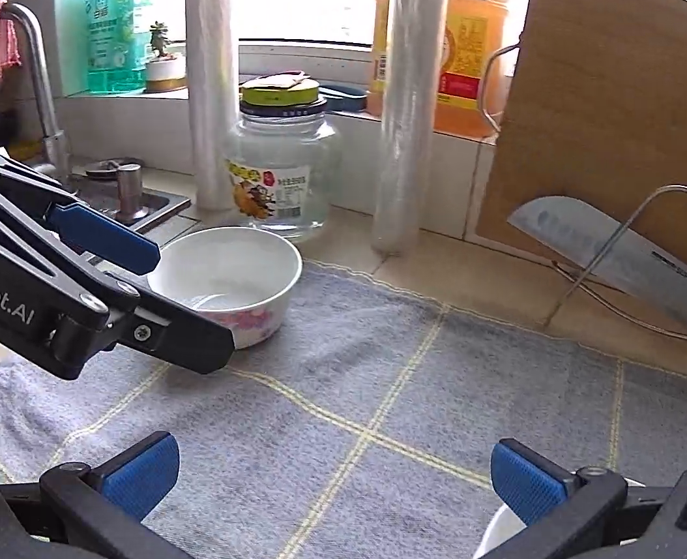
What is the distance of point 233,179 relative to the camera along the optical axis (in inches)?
17.64

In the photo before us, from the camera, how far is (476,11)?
390mm

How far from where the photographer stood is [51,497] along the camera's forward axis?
0.220ft

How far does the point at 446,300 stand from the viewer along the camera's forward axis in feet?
1.317

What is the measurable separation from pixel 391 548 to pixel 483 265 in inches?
11.87

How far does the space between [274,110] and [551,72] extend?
0.237 meters

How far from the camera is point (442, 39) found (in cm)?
35.7

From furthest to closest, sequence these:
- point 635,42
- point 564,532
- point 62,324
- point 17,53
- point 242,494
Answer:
1. point 17,53
2. point 635,42
3. point 242,494
4. point 62,324
5. point 564,532

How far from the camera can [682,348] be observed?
1.171ft

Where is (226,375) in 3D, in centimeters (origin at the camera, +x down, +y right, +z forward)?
(6.2, -7.7, 30.8)

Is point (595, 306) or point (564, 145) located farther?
point (595, 306)

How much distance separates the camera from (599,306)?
1.313 feet

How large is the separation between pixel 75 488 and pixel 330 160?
0.404m

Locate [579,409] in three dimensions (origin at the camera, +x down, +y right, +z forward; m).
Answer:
(0.087, 0.164, 0.298)

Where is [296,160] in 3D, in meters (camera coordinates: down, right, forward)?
(-0.108, -0.041, 0.426)

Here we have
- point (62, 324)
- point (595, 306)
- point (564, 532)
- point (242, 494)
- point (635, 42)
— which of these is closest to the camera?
point (564, 532)

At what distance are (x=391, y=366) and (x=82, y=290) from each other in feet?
0.841

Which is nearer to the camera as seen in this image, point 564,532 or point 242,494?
point 564,532

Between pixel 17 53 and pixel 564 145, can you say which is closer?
pixel 564 145

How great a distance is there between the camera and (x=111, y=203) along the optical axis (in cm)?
56.0

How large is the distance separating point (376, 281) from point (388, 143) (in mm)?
122

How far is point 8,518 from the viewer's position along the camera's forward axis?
5.7cm

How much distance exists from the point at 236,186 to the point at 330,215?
117mm
